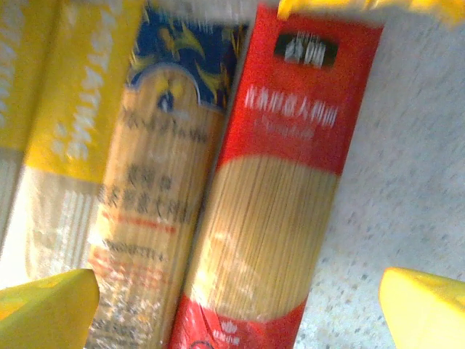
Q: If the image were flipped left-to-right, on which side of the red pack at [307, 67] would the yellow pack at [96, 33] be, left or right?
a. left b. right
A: b
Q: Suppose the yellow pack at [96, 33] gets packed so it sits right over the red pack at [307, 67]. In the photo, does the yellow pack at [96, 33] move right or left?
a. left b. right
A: b
